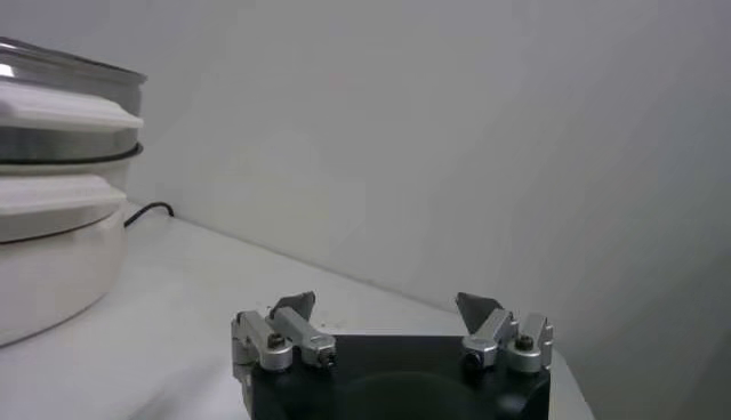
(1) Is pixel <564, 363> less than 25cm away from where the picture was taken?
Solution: No
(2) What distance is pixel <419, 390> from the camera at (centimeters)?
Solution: 13.2
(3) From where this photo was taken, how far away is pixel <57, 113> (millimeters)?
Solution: 223
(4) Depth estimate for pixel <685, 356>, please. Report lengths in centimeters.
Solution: 48.6
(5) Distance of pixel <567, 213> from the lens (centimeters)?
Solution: 48.4
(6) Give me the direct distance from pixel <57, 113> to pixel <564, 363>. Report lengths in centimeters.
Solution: 58.7
